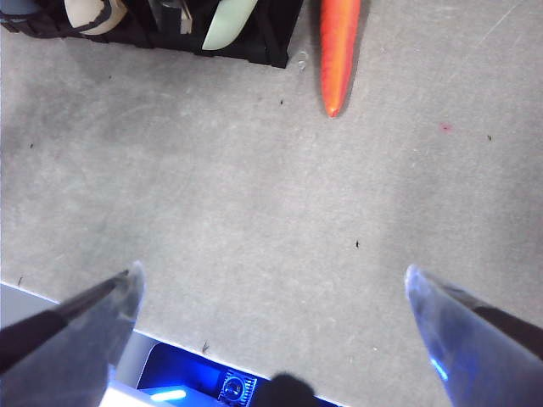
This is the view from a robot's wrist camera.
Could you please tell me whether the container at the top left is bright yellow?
No, it's black.
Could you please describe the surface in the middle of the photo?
It is a flat grey surface with a few small dark specks and marks.
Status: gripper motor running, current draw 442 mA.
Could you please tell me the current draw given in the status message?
The current draw is 442 mA.
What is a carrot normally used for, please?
Eating or cooking.
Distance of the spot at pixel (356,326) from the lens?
roughly 0.315 meters
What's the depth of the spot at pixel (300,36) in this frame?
roughly 0.408 meters
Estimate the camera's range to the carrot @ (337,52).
roughly 0.366 meters
